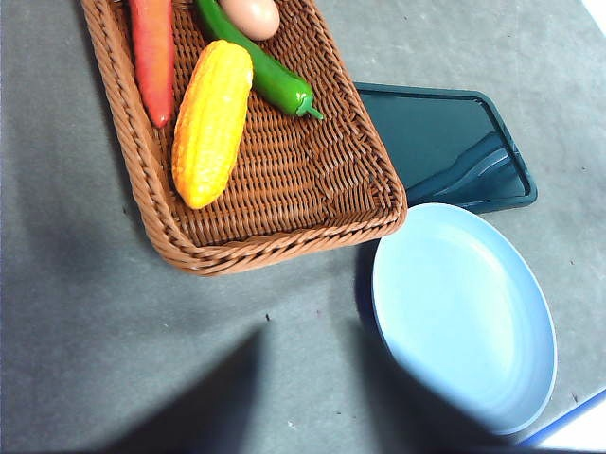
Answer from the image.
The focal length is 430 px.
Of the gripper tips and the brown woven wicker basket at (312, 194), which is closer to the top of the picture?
the brown woven wicker basket at (312, 194)
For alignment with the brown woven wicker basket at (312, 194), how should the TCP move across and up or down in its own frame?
1 mm right, 31 mm down
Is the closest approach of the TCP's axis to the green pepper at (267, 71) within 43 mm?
no
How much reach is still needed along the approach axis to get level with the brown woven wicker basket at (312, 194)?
249 mm
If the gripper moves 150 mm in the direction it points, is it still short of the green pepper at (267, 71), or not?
yes
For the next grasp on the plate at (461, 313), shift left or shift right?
right
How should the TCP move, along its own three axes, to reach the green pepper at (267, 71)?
37 mm left, 67 mm up, 286 mm forward
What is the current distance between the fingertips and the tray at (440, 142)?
418 mm
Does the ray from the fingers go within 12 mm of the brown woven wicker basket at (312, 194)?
no
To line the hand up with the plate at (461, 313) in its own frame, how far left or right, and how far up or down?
139 mm right, 143 mm down
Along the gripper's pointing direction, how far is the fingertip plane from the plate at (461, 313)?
240 mm
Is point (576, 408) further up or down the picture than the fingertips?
down
